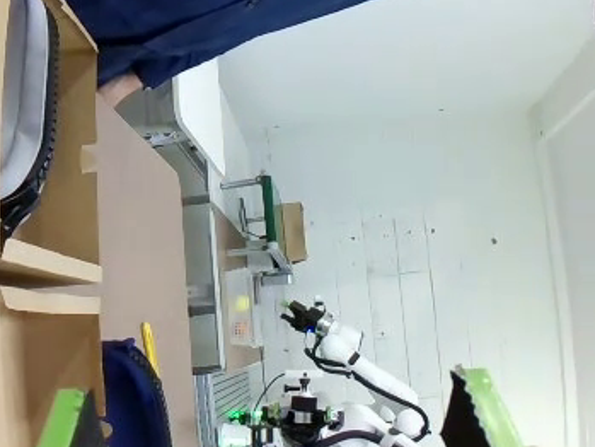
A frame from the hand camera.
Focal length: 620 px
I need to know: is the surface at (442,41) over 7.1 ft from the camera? yes
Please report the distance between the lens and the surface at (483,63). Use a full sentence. The range from the camera to the surface at (483,63) is 10.9 ft.
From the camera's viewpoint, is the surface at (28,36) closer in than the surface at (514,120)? yes
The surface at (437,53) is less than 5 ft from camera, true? no
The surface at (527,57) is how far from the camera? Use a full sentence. The surface at (527,57) has a depth from the camera of 10.7 ft.
